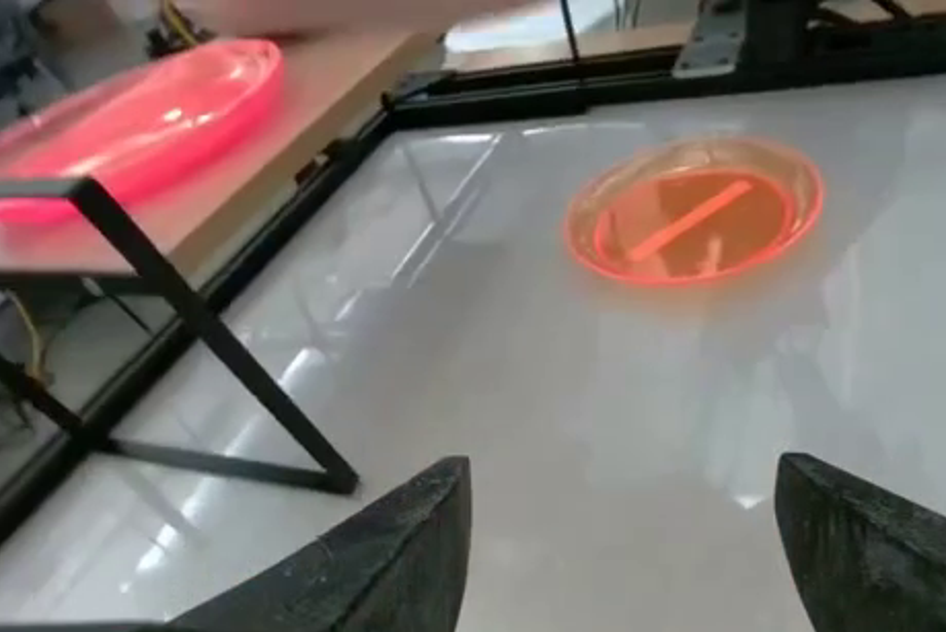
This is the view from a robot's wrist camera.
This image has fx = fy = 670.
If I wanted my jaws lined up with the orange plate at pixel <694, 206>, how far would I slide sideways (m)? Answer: 0.073 to the right
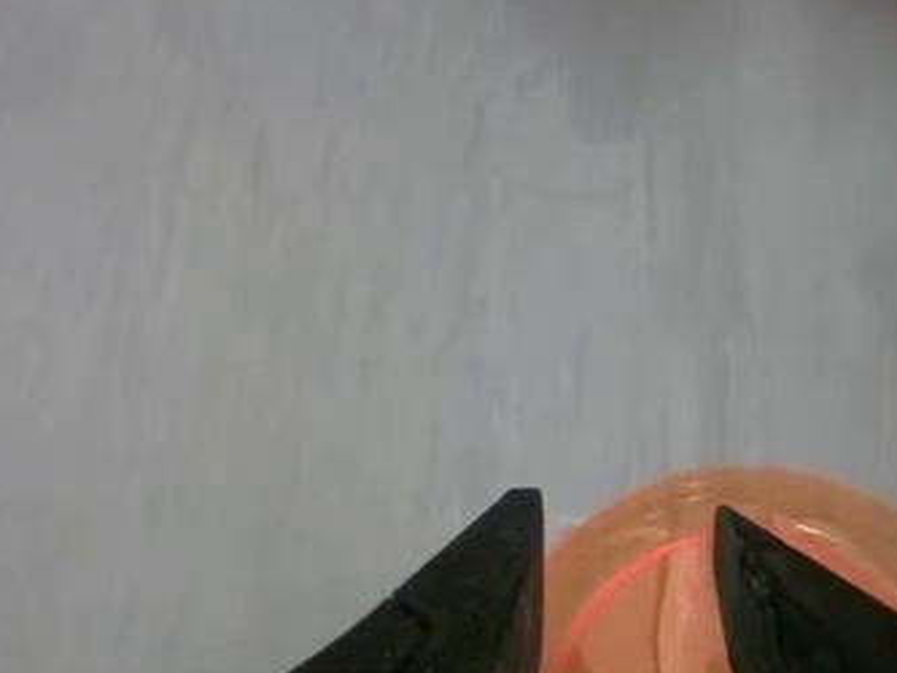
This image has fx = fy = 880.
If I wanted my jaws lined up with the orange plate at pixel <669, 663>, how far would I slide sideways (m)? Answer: 0.029 to the right
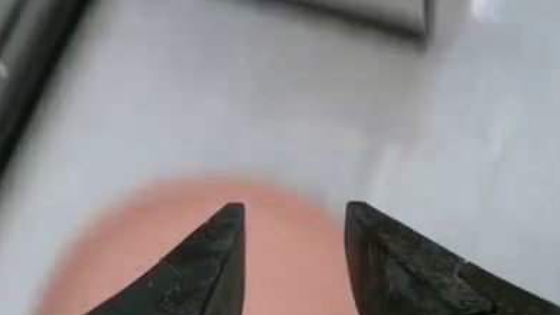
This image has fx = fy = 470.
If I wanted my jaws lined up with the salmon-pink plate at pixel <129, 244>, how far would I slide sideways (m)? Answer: 0.071 to the left
